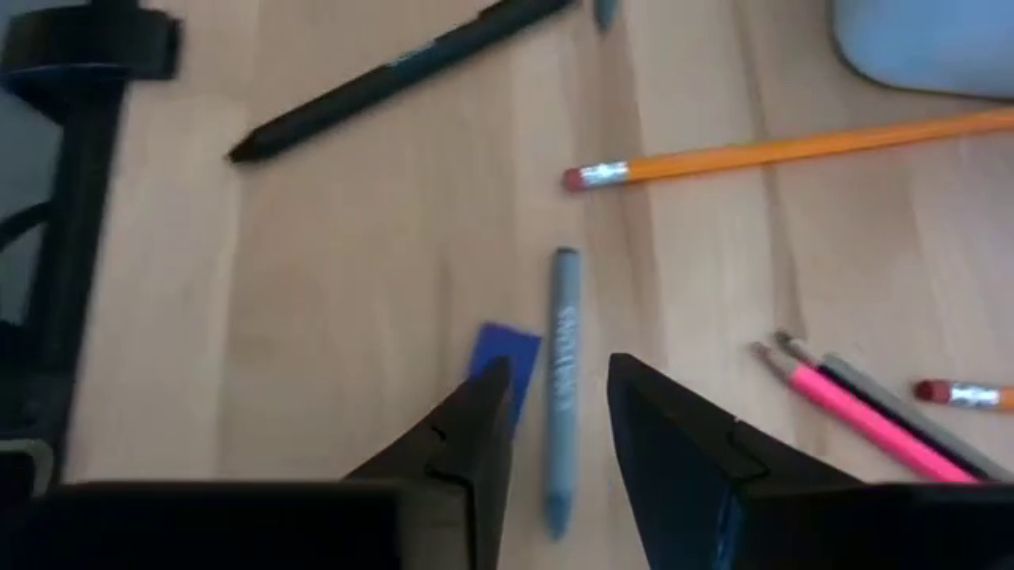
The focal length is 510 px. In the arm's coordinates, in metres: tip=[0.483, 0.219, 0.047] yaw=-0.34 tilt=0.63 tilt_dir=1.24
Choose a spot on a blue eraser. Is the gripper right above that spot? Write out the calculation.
Blue eraser: pixel (501, 341)
Spot straight below the gripper: (545, 393)
Gap right in the picture ≈ -0.013 m
Gap up in the picture ≈ 0.016 m
Picture right, in the arm's axes = (cos(yaw), sin(yaw)) = (cos(-0.34), sin(-0.34)) = (0.943, -0.333)
Picture up, in the arm's axes = (-sin(yaw), cos(yaw)) = (0.333, 0.943)
Move = gap right × picture right + gap up × picture up = -0.013 × (0.943, -0.333) + 0.016 × (0.333, 0.943) = (-0.007, 0.019) m
Goal = tip + move = (0.483, 0.219) + (-0.007, 0.019) = (0.476, 0.238) m
Distance to move = √((-0.007)² + 0.019²) = 0.02025 m
Lined up (within 0.02 m)? 0.02025 ≥ 0.02, so no
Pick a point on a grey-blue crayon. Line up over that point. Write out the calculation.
Grey-blue crayon: pixel (564, 303)
Spot straight below the gripper: (545, 393)
Gap right in the picture ≈ 0.007 m
Gap up in the picture ≈ 0.028 m
Picture right, in the arm's axes = (cos(yaw), sin(yaw)) = (cos(-0.34), sin(-0.34)) = (0.943, -0.333)
Picture up, in the arm's axes = (-sin(yaw), cos(yaw)) = (0.333, 0.943)
Move = gap right × picture right + gap up × picture up = 0.007 × (0.943, -0.333) + 0.028 × (0.333, 0.943) = (0.016, 0.024) m
Goal = tip + move = (0.483, 0.219) + (0.016, 0.024) = (0.499, 0.243) m
Distance to move = √(0.016² + 0.024²) = 0.029 m
Lined up to begin with (within 0.02 m)? 0.029 ≥ 0.02, so no
